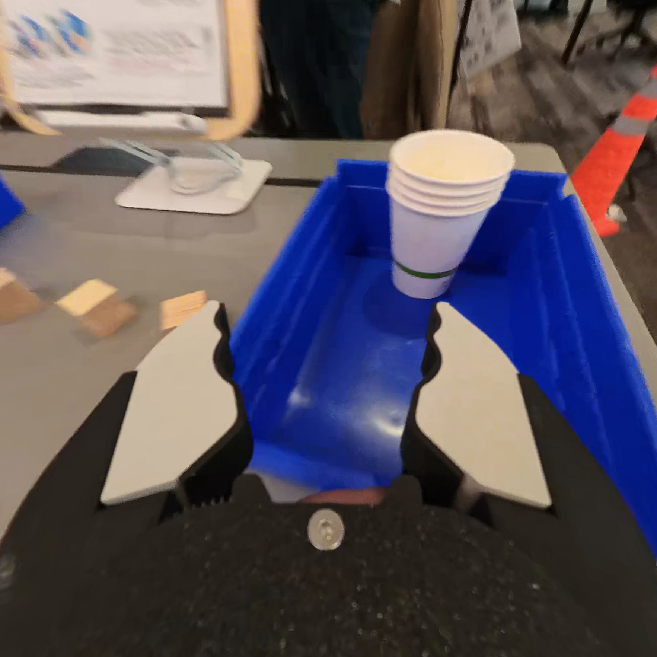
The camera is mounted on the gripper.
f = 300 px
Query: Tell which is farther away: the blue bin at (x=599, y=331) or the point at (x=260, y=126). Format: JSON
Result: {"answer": "point at (x=260, y=126)"}
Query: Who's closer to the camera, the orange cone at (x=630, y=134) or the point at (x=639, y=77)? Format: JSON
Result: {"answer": "orange cone at (x=630, y=134)"}
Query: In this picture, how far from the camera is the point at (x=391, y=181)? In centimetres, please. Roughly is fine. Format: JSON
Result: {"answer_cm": 24}
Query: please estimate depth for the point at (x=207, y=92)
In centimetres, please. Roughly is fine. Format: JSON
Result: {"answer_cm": 32}
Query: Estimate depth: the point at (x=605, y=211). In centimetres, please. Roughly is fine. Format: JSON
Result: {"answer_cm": 139}
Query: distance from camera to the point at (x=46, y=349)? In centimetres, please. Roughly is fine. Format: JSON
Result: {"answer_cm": 32}
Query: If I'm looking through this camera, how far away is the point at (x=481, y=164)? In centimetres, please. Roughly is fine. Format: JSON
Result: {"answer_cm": 23}
